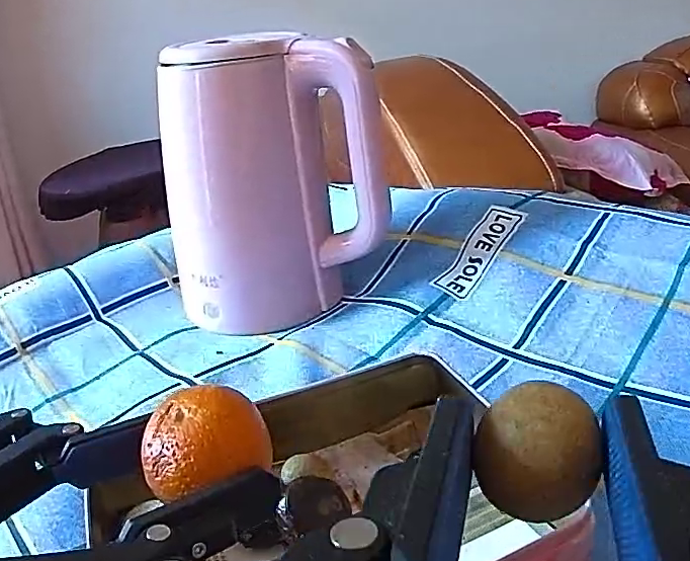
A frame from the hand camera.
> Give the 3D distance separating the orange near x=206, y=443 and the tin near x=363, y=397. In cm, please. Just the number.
15.8
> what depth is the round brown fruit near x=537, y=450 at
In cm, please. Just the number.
10.6
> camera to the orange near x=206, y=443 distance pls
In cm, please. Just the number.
19.1
